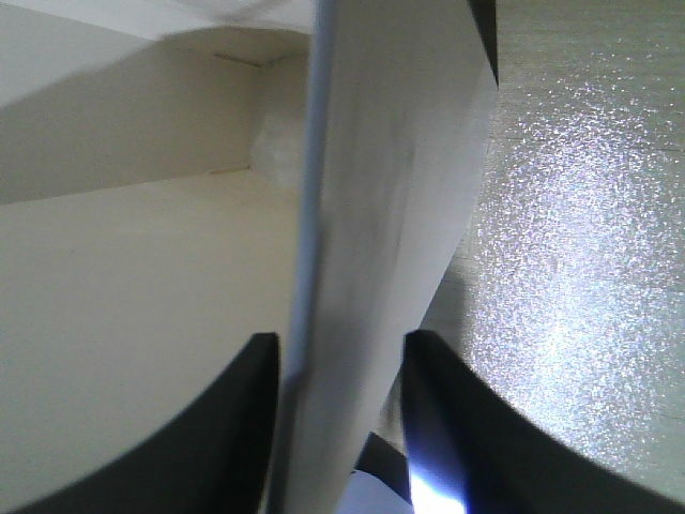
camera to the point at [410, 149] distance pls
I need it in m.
0.137 m.
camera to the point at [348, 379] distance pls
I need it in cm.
12.7 cm.
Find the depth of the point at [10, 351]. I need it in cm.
21.8 cm.
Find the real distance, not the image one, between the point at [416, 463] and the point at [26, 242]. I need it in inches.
11.7 in.
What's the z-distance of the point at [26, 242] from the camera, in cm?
32.5 cm.
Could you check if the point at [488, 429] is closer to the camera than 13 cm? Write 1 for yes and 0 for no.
1
